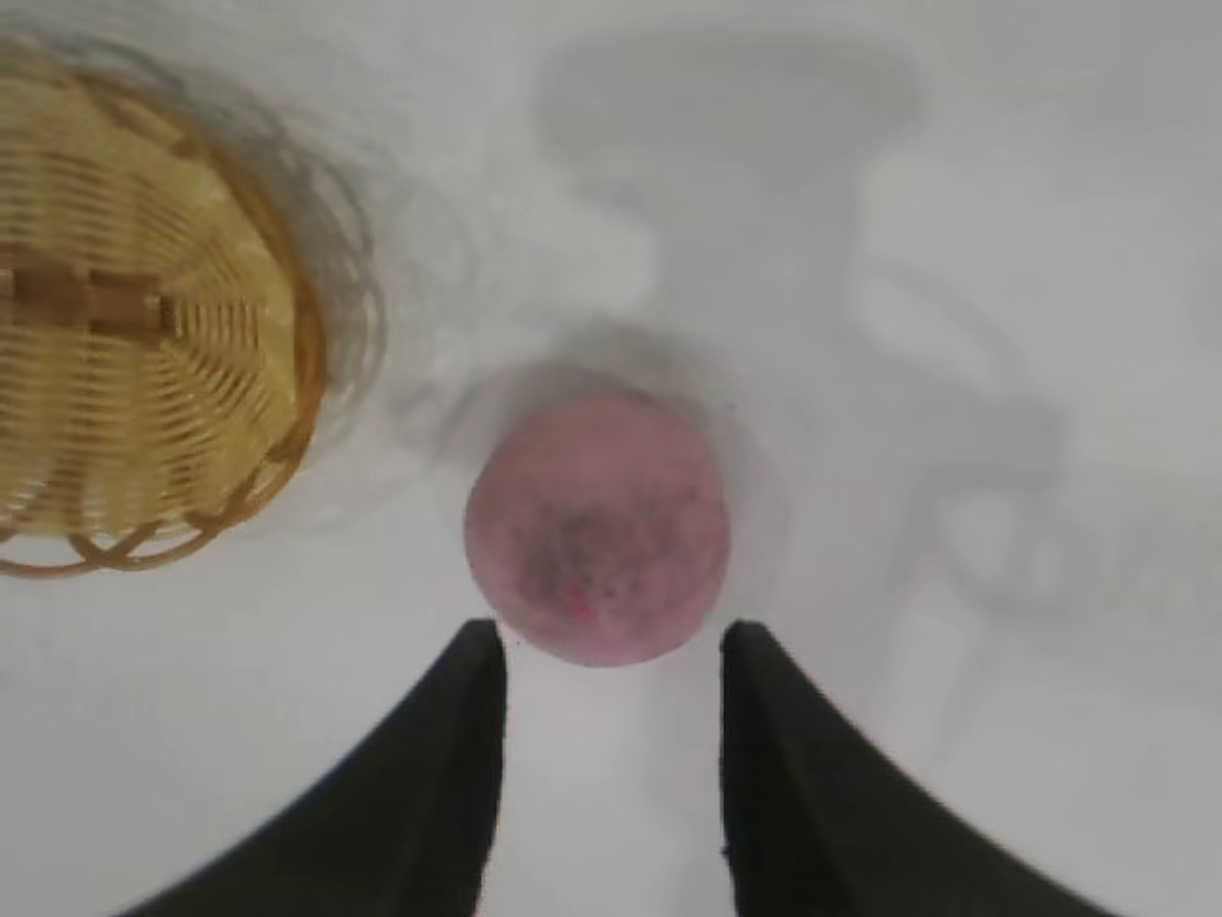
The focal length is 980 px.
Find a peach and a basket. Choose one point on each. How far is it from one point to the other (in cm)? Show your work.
Peach: at (596, 524), depth ~ 20.7 cm
Basket: at (134, 323), depth ~ 23.8 cm
Offset across the image ~ 12.1 cm
Depth offset = 23.8 - 20.7 = 3.1 cm
Straight-line distance = sqrt(offset across the image**2 + depth offset**2) = sqrt(12.1**2 + 3.1**2) = 12.5 cm
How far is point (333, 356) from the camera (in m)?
0.24
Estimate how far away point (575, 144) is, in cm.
22.5
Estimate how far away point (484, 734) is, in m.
0.10
